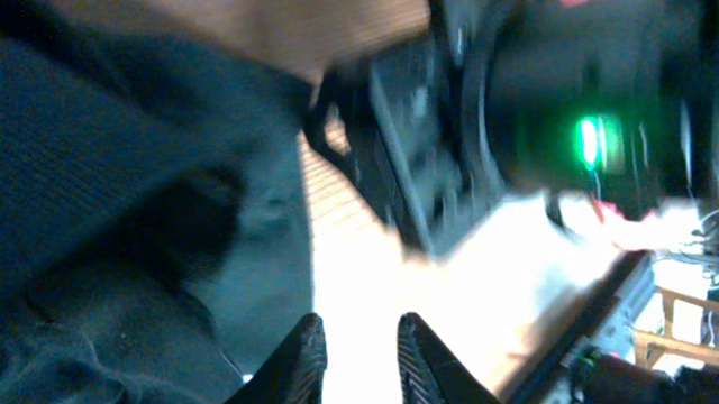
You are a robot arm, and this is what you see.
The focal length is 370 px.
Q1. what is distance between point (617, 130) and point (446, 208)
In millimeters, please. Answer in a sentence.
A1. The direct distance between point (617, 130) and point (446, 208) works out to 48 millimeters.

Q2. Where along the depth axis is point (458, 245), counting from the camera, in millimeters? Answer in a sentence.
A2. The depth of point (458, 245) is 117 millimeters.

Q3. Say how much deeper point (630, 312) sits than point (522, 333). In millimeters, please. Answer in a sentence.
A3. Subtracting the depth of point (522, 333) from that of point (630, 312) gives 56 millimeters.

